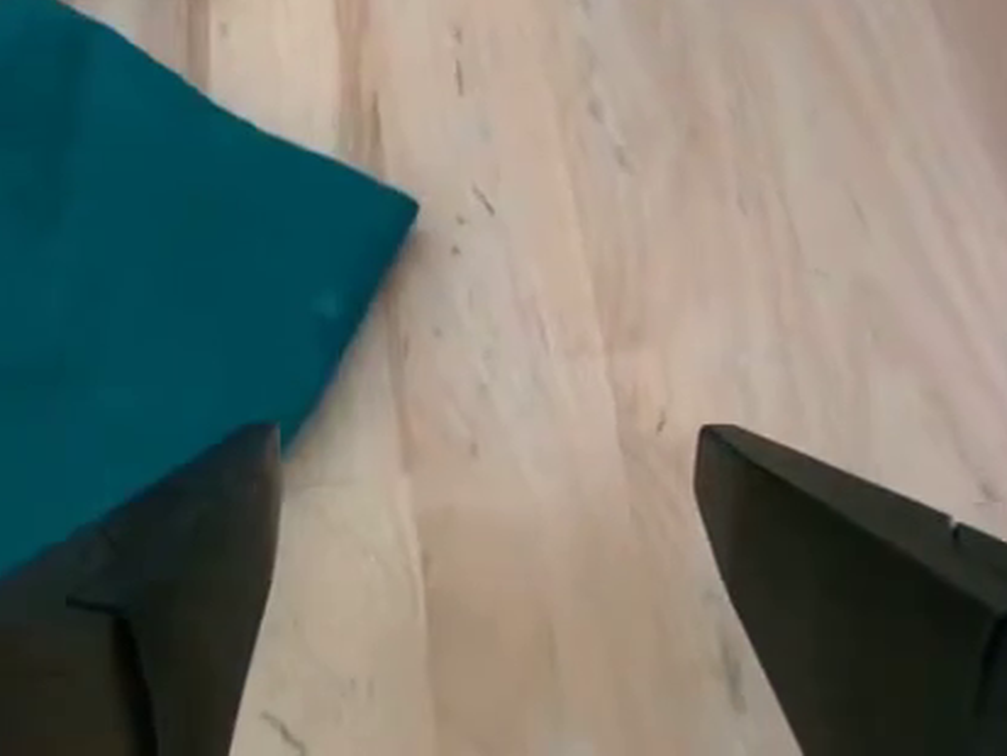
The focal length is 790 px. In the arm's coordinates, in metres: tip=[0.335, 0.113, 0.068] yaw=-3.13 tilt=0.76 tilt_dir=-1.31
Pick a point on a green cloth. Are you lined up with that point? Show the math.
Green cloth: at (54, 376)
Spot straight below the gripper: (537, 517)
Error right in the image ≈ -0.102 m
Error up in the image ≈ 0.029 m
Image right, in the arm's axes = (cos(yaw), sin(yaw)) = (cos(-3.13), sin(-3.13)) = (-1.000, -0.012)
Image up, in the arm's axes = (-sin(yaw), cos(yaw)) = (0.012, -1.000)
Move = error right × image right + error up × image up = -0.102 × (-1.000, -0.012) + 0.029 × (0.012, -1.000) = (0.102, -0.028) m
Target = tip + move = (0.335, 0.113) + (0.102, -0.028) = (0.437, 0.085) m
Length of the move = √(0.102² + (-0.028)²) = 0.106 m
Lined up (within 0.02 m)? 0.106 ≥ 0.02, so no
